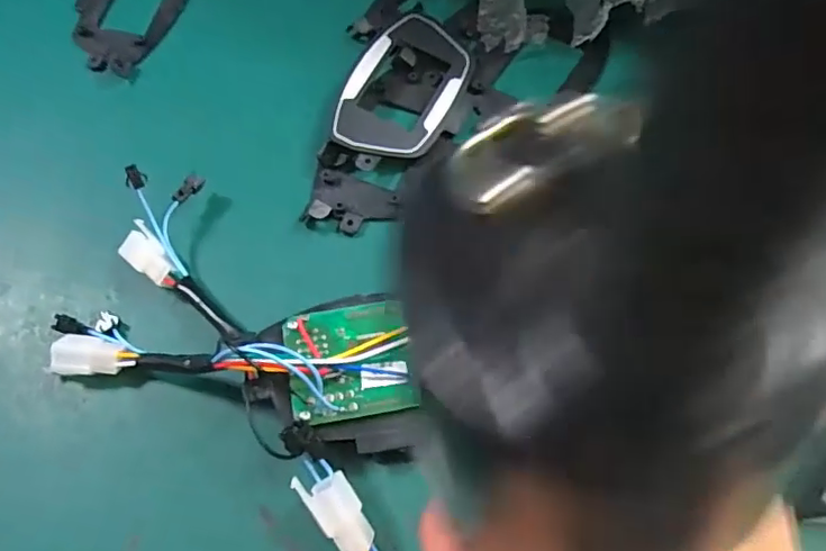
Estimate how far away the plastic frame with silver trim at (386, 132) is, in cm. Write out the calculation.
Edge pixels: (434, 20), (363, 153)
Real span ≈ 8.5 cm
Apparent span = √((434 - 363)² + (153 - 20)²) = 151 px
Focal length ≈ 640 px
Distance = focal length × real span / apparent span = 640 × 8.5 / 151 = 36.0 cm
